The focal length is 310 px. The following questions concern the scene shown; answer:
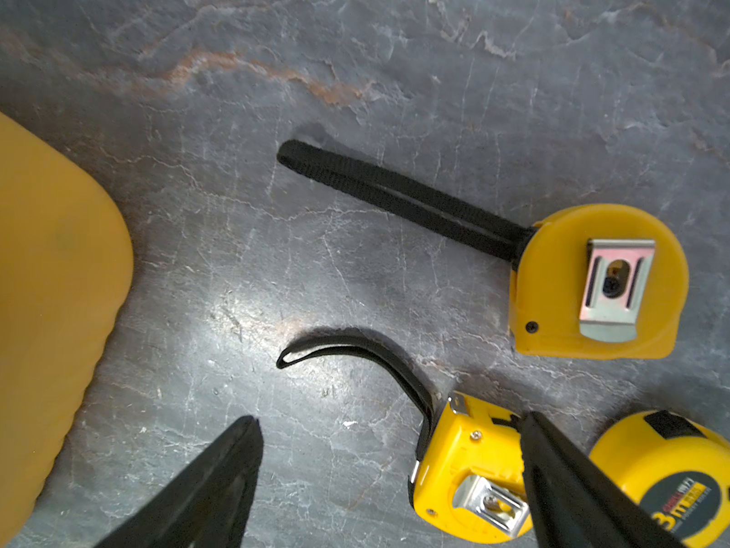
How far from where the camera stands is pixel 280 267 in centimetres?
14.8

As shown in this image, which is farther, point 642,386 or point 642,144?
point 642,386

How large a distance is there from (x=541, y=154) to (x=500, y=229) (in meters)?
0.033

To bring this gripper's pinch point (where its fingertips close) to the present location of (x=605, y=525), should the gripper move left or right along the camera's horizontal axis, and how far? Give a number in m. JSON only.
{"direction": "right", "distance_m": 0.039}

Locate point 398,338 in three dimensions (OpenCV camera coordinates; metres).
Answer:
(0.017, 0.029, 0.148)

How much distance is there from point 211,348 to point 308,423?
0.061 m

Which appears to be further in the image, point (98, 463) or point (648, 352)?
point (98, 463)

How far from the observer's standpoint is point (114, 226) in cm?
14.0

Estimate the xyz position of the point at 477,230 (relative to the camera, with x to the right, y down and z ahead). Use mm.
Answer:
(50, -18, 132)

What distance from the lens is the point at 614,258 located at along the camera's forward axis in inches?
3.85

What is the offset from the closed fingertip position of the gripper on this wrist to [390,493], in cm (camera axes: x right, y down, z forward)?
(0.7, 6.3, 7.3)

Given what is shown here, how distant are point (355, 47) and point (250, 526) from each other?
23.8 cm

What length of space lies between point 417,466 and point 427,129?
5.81 inches

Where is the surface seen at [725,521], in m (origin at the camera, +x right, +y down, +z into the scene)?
(0.153, 0.098, 0.121)

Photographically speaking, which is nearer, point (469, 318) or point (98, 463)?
point (469, 318)

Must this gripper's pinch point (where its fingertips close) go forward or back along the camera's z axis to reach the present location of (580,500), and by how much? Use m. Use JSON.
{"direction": "back", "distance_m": 0.031}

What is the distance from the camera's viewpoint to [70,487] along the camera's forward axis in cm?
19.5

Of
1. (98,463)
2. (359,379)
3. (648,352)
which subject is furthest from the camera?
(98,463)

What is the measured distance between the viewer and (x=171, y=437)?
17.8 cm

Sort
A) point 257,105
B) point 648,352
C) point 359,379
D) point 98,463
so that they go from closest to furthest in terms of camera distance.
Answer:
point 648,352 → point 257,105 → point 359,379 → point 98,463

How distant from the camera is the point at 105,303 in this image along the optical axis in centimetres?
14.0

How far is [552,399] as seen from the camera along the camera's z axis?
0.477 ft

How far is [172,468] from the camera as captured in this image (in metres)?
0.183

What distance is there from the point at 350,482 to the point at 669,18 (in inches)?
9.46

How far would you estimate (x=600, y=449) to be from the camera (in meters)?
0.135

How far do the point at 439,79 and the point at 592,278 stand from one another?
0.303 feet

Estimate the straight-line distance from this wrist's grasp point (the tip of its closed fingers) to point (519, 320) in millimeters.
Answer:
65
